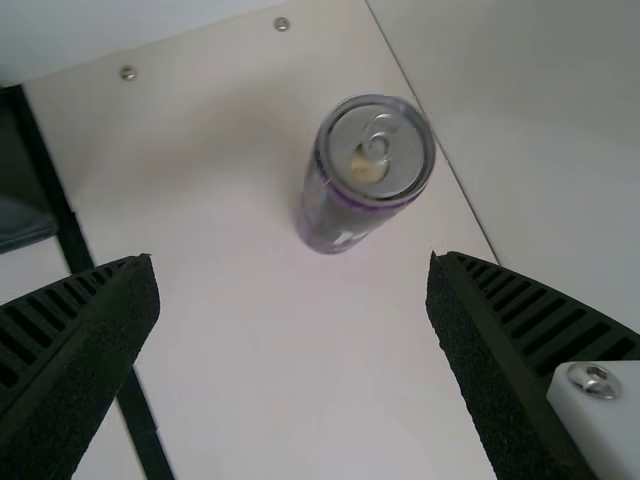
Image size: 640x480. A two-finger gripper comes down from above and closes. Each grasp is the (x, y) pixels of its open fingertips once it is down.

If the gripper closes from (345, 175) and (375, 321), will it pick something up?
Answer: No

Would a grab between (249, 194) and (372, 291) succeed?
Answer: No

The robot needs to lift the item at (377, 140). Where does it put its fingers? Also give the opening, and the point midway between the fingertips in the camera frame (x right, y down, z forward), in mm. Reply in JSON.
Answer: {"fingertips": [[302, 126], [424, 214]], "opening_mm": 76, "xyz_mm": [22, -35, 200]}

